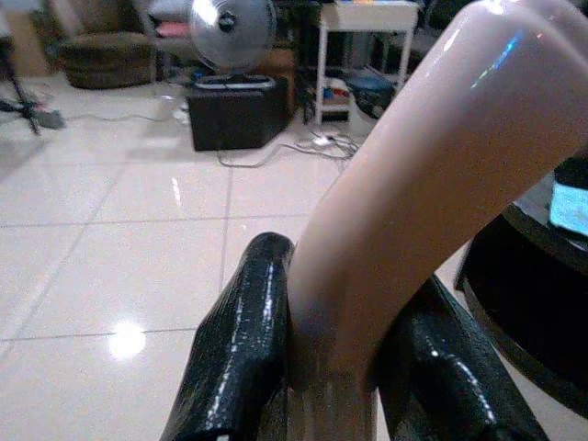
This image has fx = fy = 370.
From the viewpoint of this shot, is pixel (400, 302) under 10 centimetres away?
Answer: Yes.
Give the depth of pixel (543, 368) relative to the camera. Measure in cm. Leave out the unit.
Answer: 84.7
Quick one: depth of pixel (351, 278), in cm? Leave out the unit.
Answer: 6.0
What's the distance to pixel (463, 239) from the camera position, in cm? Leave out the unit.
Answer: 6.2
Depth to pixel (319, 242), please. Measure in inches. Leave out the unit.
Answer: 2.5
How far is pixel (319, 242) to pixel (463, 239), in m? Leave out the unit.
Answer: 0.024
